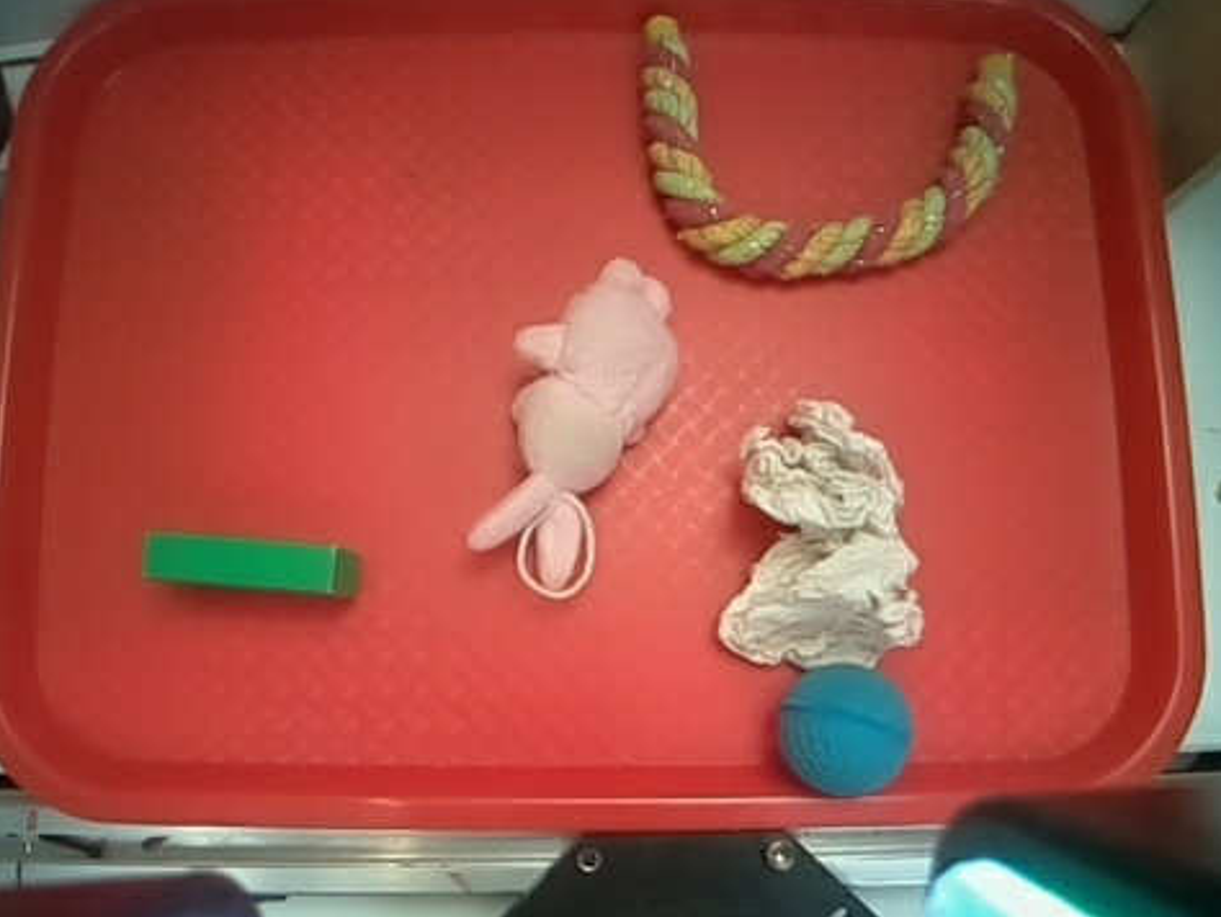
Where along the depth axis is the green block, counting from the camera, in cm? Roughly 25.6cm
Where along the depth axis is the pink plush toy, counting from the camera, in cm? Roughly 26.2cm
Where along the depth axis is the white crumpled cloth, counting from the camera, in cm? Roughly 27.4cm
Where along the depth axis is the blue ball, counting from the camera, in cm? Roughly 26.6cm
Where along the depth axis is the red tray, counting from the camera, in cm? Roughly 28.3cm
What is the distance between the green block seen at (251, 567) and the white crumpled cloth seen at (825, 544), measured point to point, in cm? Roughly 18.0cm
